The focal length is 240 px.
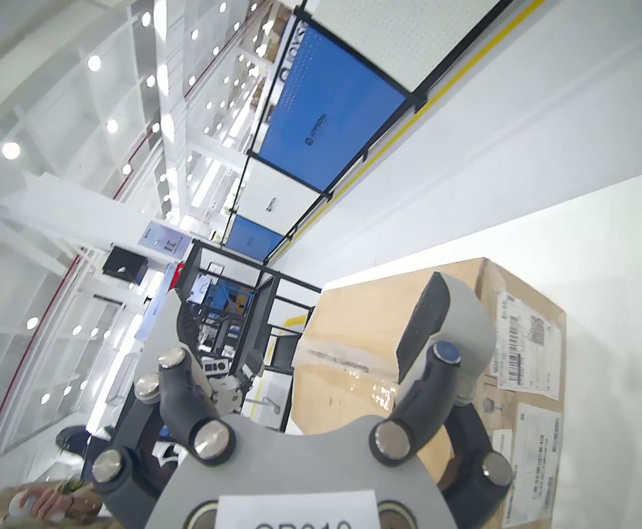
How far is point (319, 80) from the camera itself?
1.96 meters

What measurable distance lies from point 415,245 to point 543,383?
1.27 meters

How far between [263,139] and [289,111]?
453 millimetres

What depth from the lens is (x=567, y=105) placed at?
88.3cm

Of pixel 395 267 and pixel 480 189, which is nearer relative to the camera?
pixel 395 267

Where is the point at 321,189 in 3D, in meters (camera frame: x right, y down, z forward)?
(0.091, -0.923, 3.034)

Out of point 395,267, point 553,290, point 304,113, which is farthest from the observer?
point 304,113

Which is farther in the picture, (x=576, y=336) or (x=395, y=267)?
(x=395, y=267)

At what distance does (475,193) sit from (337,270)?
4.056 feet

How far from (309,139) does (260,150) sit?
1.966 ft

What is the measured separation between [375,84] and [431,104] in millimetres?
473

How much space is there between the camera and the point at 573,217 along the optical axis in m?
0.28

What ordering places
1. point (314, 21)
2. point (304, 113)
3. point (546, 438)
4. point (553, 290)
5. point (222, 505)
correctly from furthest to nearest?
point (304, 113) → point (314, 21) → point (553, 290) → point (546, 438) → point (222, 505)

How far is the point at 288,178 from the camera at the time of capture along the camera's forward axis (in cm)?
296.0

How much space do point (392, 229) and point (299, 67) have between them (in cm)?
153.1

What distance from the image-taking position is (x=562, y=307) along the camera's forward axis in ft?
0.86

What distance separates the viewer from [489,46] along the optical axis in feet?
4.68

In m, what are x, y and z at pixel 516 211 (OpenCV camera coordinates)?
(0.835, -0.218, 0.958)

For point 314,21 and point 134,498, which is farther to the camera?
point 314,21

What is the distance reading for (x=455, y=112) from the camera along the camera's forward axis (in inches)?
60.19

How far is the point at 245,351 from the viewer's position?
106.2 cm

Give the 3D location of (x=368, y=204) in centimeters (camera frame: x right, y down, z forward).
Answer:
(47.9, -51.8, 213.6)

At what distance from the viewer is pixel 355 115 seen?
2.16m
